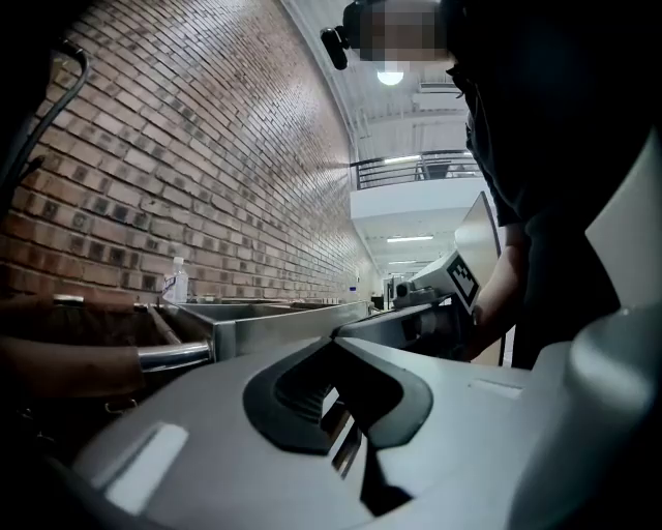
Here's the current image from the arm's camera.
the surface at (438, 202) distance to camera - 231 centimetres
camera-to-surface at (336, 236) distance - 202 centimetres
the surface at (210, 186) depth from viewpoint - 52 centimetres
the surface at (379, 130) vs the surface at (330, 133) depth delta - 149 centimetres
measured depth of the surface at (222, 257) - 59 centimetres
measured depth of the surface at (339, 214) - 222 centimetres
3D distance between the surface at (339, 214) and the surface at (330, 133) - 141 centimetres
